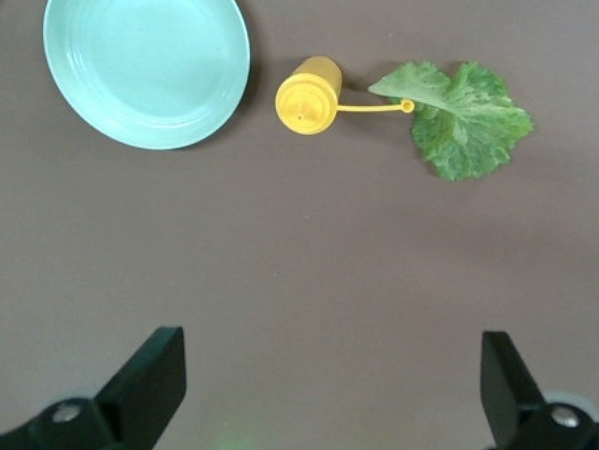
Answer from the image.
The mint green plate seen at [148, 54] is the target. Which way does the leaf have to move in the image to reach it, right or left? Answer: Left.
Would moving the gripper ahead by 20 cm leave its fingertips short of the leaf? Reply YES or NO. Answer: YES.
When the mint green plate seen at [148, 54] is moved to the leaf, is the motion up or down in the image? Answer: Down.
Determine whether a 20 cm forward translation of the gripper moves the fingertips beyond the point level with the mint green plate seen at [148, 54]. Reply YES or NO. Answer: NO.
